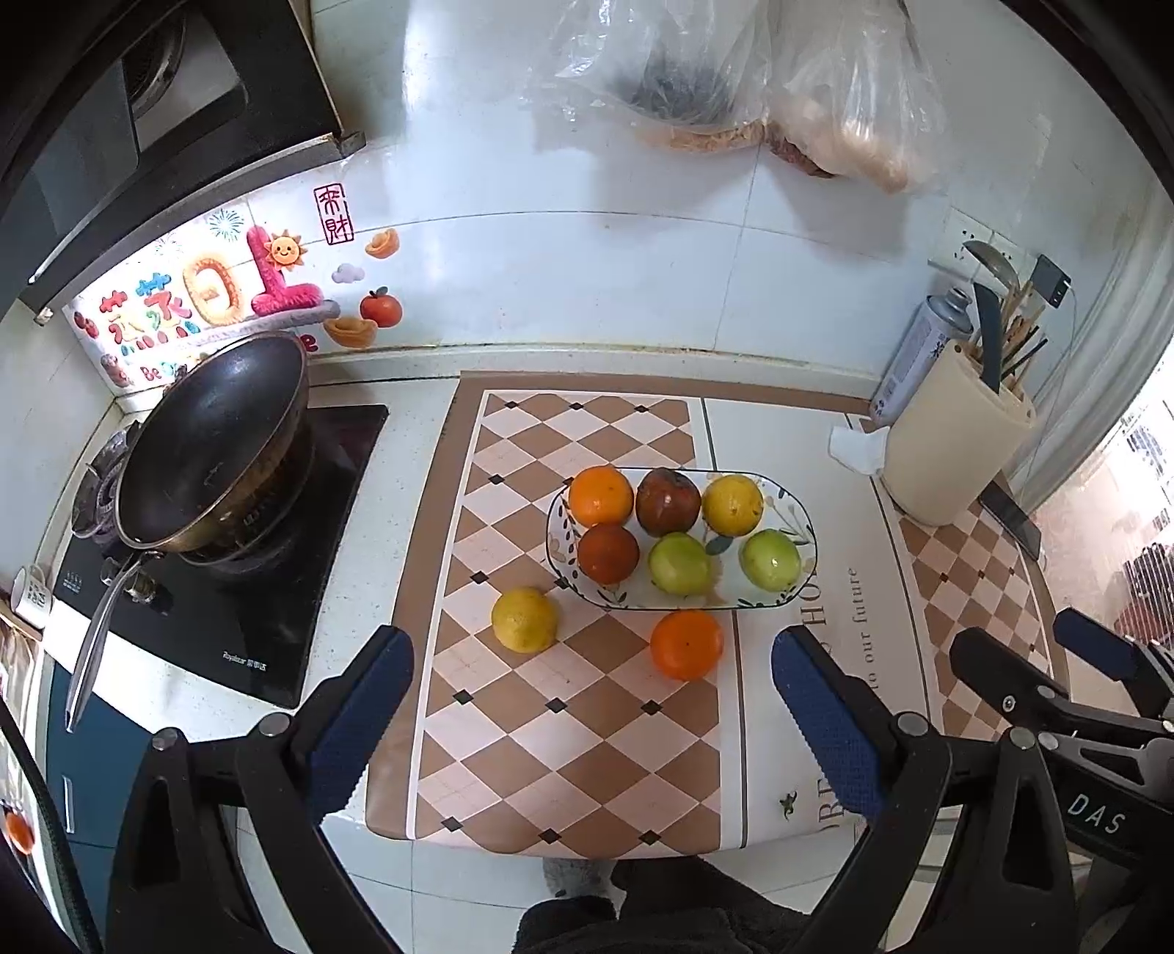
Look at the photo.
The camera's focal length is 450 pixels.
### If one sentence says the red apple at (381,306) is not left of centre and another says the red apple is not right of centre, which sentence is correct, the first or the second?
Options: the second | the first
the second

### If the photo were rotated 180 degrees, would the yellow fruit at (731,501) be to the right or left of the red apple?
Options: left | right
left

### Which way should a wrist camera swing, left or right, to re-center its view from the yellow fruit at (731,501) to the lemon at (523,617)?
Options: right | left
left

